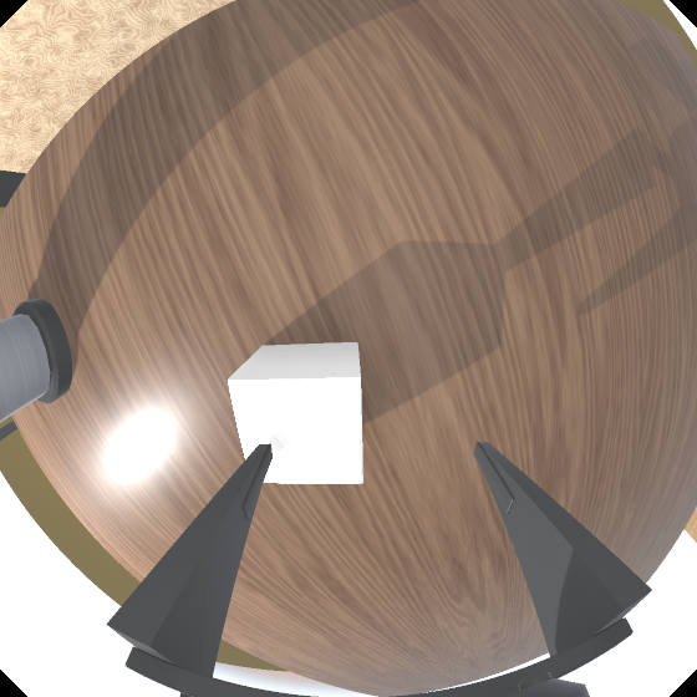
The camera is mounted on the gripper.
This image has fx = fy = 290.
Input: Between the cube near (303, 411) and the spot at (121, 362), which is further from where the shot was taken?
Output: The spot at (121, 362).
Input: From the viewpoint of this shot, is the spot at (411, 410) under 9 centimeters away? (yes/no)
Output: No.
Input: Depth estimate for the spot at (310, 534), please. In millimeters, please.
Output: 202 millimeters.
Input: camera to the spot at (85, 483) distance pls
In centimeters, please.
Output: 20.3 centimeters.
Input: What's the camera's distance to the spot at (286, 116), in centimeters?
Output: 12.2 centimeters.
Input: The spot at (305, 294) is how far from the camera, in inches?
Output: 5.9 inches.
